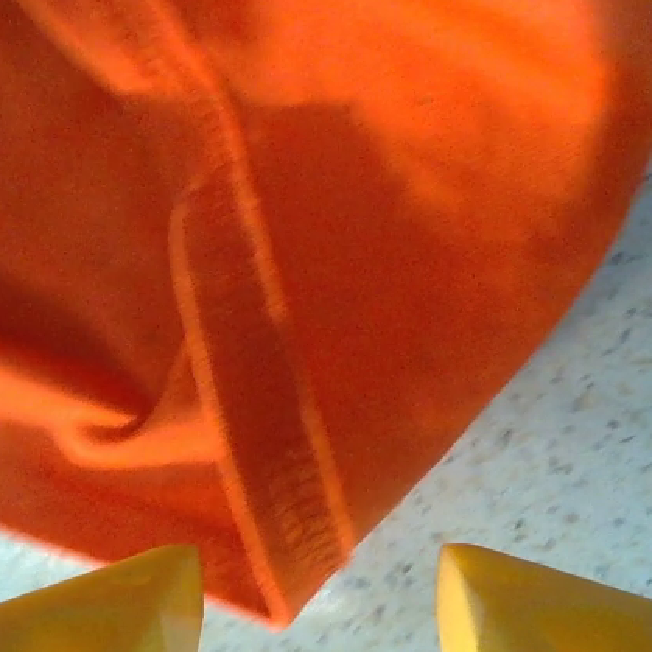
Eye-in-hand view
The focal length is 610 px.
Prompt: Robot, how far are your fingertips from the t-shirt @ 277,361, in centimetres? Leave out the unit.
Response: 3.7

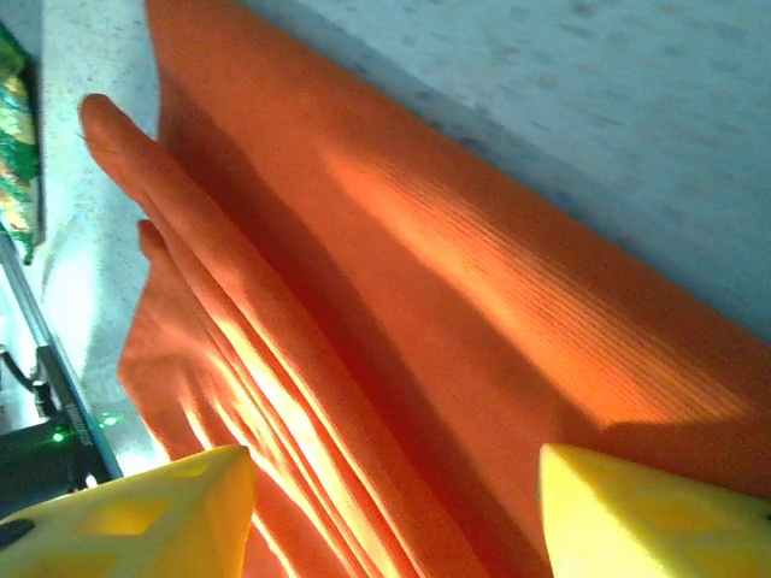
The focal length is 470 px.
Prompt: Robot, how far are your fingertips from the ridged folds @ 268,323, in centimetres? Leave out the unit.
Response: 5.7

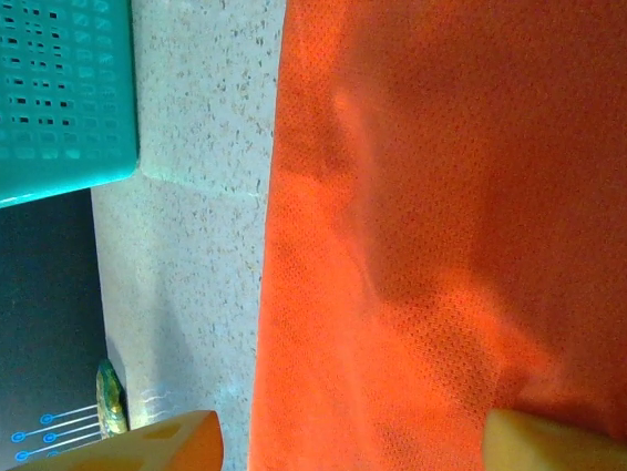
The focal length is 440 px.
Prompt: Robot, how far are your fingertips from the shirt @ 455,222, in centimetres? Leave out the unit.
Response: 5.1

